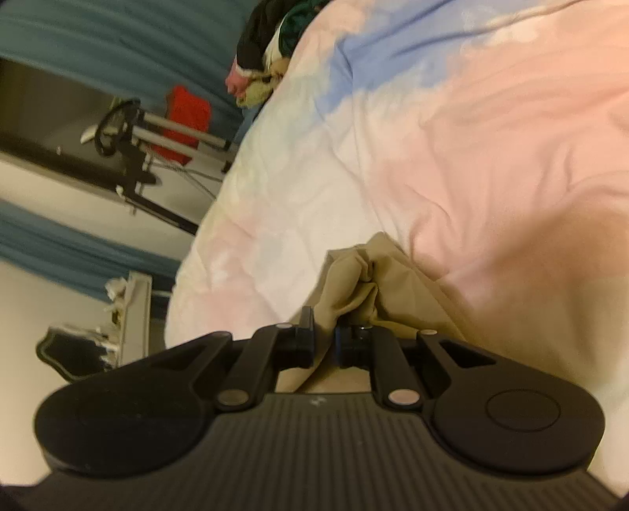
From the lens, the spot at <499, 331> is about 13 cm away.
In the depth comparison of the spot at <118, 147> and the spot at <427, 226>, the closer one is the spot at <427, 226>.
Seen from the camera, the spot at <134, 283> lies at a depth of 154 cm.
